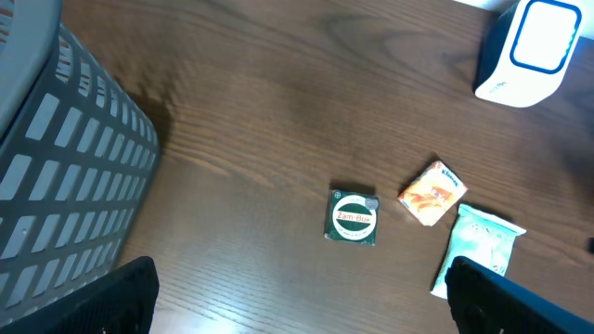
Can you measure the surface at (194, 153) to the surface at (316, 222) (inches)?
7.5
Where along the depth axis is the surface at (333, 303), counting from the camera (inches)?
15.4
Measure the straight-line distance from the surface at (358, 288) to the surface at (333, 303). Report lengths in inches.
1.5
Next: the surface at (28, 227) or the surface at (117, 43), which is closer to the camera?
surface at (28, 227)
I need to know if the surface at (194, 153) is closer than 9in to the camera.
No
Depth to the surface at (525, 231), please. Report lengths in inches.
15.8
What's the as-the-crow-flies distance from the surface at (28, 227) to the surface at (117, 43) (inches)?
13.3
